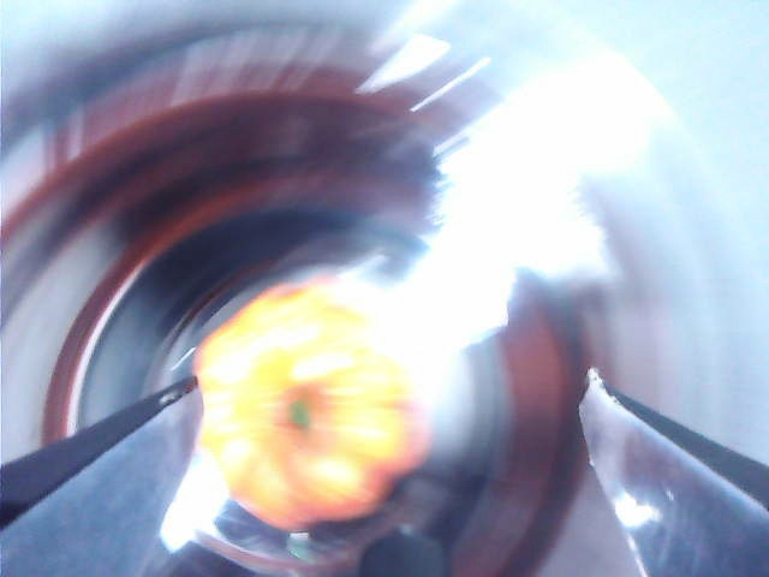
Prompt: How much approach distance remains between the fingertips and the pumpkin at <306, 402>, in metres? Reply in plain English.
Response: Only counting the approach direction, the pumpkin at <306, 402> is forward of the fingertip plane by 0.029 metres.

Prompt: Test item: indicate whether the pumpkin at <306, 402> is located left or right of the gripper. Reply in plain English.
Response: In the photo, the pumpkin at <306, 402> is found to the left of the gripper.

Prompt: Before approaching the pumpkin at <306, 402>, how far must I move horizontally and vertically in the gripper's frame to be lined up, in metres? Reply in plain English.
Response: The alignment correction needed for the pumpkin at <306, 402> in the gripper's own frame is 0.027 metres left and 0.022 metres down.

